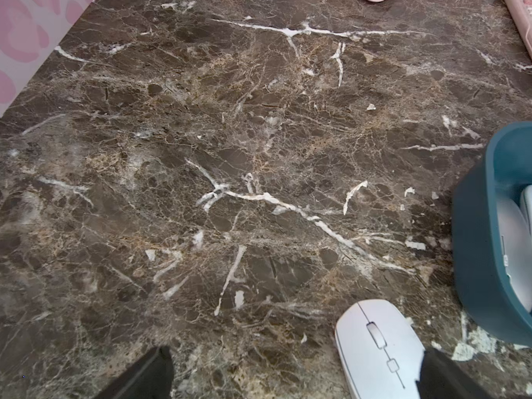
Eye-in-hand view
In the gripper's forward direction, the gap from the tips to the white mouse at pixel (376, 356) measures 5.2 cm.
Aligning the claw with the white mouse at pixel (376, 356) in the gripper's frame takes 5.5 cm right and 7.0 cm down.
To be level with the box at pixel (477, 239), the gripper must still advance 9.3 cm.
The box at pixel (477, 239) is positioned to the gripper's right.
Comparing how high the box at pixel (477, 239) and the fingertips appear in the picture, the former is higher.
